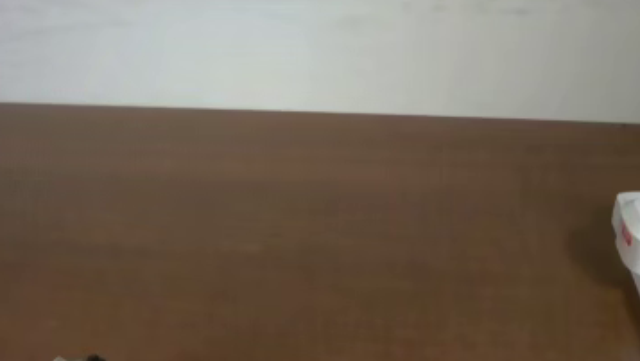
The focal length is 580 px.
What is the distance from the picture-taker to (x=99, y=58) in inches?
26.06

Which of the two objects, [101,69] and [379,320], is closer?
[379,320]

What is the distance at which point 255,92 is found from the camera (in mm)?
645

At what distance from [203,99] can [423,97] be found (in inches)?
9.57

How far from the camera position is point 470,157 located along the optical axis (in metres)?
0.53

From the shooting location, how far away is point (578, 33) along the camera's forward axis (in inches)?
21.34

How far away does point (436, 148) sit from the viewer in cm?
55.2

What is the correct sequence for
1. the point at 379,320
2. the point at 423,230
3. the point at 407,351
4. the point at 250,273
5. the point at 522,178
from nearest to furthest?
1. the point at 407,351
2. the point at 379,320
3. the point at 250,273
4. the point at 423,230
5. the point at 522,178

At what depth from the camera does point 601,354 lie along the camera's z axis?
0.31 m

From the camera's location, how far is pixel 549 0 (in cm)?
53.4

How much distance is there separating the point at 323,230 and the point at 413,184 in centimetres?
9.9

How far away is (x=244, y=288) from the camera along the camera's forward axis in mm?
390

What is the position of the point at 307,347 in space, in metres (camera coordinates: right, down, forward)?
(-0.006, 0.096, 0.340)

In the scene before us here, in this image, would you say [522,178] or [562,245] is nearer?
[562,245]

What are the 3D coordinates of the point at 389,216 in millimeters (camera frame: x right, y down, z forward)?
(56, 28, 455)

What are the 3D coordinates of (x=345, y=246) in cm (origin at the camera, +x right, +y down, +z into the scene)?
(1.9, 4.8, 42.3)

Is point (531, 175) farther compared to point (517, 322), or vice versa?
point (531, 175)

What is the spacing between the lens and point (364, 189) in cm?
49.4

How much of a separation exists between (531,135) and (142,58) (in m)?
0.42

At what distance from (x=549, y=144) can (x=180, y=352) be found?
38.7 centimetres

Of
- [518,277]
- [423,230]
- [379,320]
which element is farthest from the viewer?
[423,230]

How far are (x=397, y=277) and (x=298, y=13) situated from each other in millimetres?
318

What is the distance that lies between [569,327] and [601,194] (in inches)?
6.72
